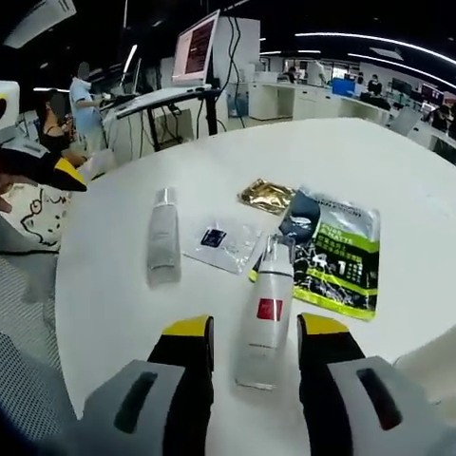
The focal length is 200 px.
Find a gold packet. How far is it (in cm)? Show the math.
Position in the image: (269, 196)
Edge pixels: (245, 189), (289, 203)
Apparent size = sqrt((289 - 245)^2 + (203 - 189)^2) = 46 px
Real size: about 6.4 cm
Depth = focal length * real size / apparent size = 200 * 6.4 / 46 = 27.8 cm
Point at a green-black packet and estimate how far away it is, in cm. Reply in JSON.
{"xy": [339, 256], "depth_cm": 18.8}
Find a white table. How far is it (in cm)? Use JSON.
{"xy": [401, 189], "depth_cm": 29.6}
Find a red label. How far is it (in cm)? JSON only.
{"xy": [265, 314], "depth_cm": 12.0}
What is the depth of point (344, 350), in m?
0.068
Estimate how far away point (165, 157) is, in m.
0.387
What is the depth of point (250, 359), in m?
0.102
